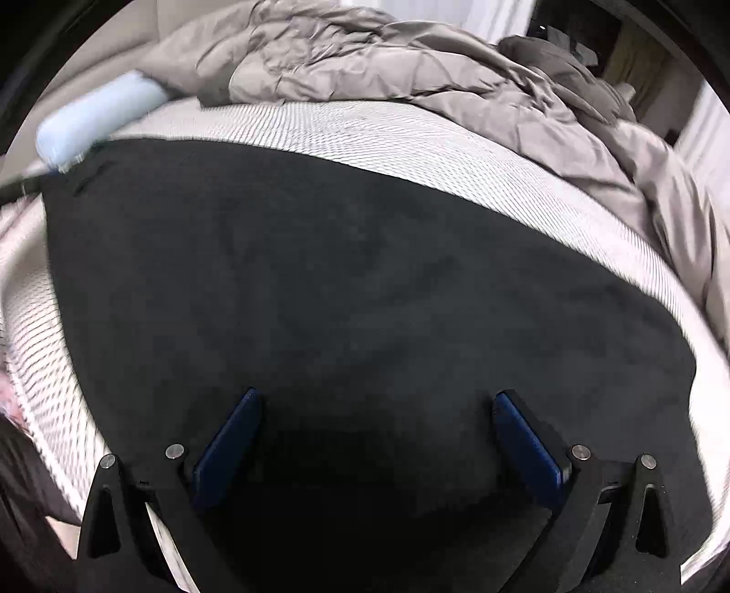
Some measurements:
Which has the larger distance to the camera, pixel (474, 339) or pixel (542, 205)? pixel (542, 205)
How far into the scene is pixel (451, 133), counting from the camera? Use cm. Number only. 38.5
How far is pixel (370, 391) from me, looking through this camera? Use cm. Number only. 12.1
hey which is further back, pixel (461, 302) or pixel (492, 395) pixel (461, 302)
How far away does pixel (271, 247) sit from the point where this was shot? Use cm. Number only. 15.7
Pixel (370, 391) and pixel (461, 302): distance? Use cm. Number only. 7.3
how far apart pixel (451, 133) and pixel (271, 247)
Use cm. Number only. 39.3
